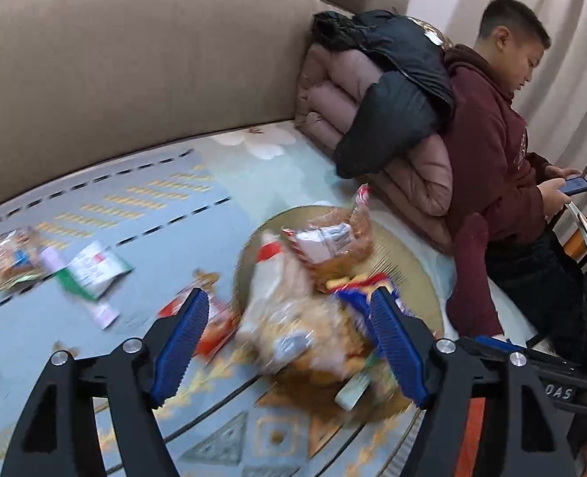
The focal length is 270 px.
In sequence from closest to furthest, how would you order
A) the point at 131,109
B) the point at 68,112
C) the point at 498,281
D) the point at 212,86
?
the point at 68,112, the point at 131,109, the point at 212,86, the point at 498,281

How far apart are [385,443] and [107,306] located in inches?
15.81

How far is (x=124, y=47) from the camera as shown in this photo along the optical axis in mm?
267

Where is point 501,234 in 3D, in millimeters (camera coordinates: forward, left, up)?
(498, -478, 3)

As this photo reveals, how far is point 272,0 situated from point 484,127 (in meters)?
0.50

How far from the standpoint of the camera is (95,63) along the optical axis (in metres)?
0.25

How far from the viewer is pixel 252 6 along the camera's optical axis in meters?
0.37

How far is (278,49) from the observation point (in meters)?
0.49

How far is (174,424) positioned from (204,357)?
9.1 centimetres

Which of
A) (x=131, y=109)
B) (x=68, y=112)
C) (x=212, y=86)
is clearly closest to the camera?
(x=68, y=112)

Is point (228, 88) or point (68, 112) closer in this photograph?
point (68, 112)

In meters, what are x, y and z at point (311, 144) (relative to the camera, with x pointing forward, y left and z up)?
(0.693, -0.047, 0.246)

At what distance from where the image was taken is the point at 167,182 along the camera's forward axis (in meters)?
0.42

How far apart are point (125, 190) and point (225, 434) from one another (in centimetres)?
37.3

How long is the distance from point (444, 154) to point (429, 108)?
94 mm

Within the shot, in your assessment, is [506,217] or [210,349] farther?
[506,217]

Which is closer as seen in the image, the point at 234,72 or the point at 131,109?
the point at 131,109

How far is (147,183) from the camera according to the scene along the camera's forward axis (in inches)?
15.78

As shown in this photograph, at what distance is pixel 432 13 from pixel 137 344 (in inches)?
68.95

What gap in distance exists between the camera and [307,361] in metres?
0.25

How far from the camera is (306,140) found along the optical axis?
0.70 meters

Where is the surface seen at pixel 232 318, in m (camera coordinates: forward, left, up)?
(0.332, 0.076, -0.102)

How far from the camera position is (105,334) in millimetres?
250
